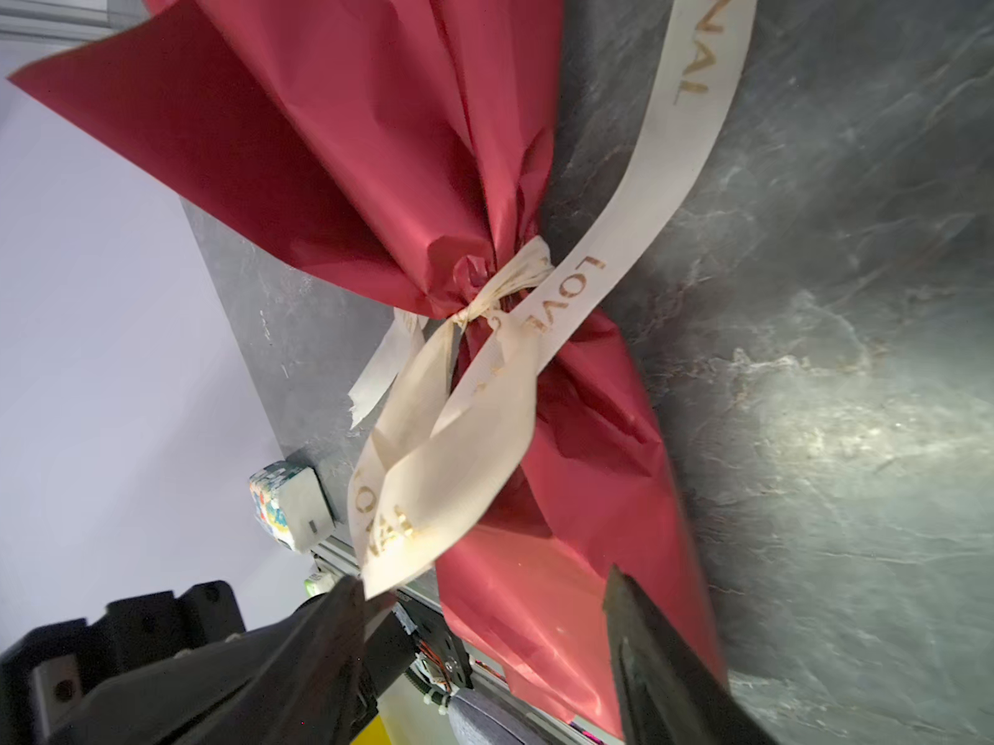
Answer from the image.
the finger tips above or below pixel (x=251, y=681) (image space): Above.
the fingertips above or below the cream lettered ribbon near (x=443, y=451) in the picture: Below.
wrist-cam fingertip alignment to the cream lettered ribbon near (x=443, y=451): Left by 0.010 meters, then up by 0.016 meters.
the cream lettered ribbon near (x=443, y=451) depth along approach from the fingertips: 0.028 meters.
